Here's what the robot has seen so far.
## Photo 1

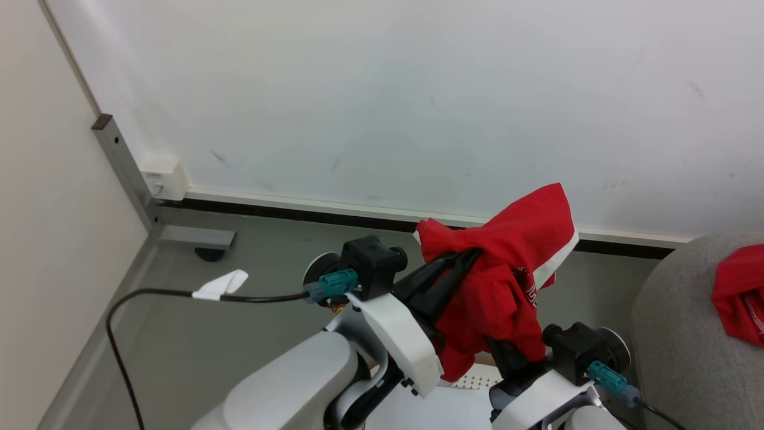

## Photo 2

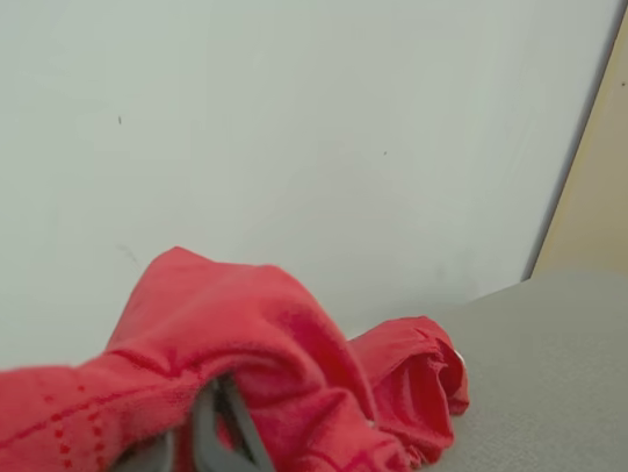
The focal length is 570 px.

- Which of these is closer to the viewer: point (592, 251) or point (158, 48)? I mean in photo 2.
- point (158, 48)
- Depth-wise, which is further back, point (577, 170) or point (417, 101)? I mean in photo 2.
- point (577, 170)
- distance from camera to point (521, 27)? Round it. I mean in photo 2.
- 1.3 m
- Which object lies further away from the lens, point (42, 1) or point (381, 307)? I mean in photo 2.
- point (381, 307)
